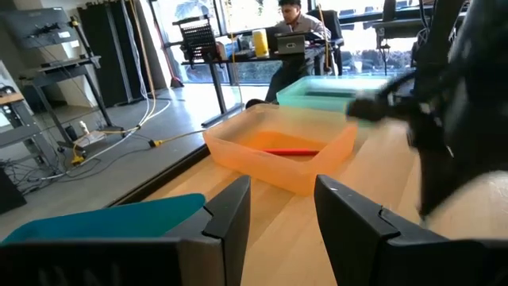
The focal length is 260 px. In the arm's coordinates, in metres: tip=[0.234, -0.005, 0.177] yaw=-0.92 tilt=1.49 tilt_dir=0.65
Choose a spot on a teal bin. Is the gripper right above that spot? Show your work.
Teal bin: pixel (144, 219)
Spot straight below the gripper: below the picture
Error right in the picture ~ -0.190 m
Error up in the picture ~ 0.203 m
Picture right, in the arm's axes = (cos(yaw), sin(yaw)) = (cos(-0.92), sin(-0.92)) = (0.606, -0.796)
Picture up, in the arm's axes = (-sin(yaw), cos(yaw)) = (0.796, 0.606)
Move = error right * picture right + error up * picture up = -0.190 * (0.606, -0.796) + 0.203 * (0.796, 0.606) = (0.046, 0.274) m
Goal = tip + move = (0.234, -0.005) + (0.046, 0.274) = (0.280, 0.269) m
Length of the move = sqrt(0.046**2 + 0.274**2) = 0.278 m
Lined up (within 0.02 m)? 0.278 >= 0.02, so no
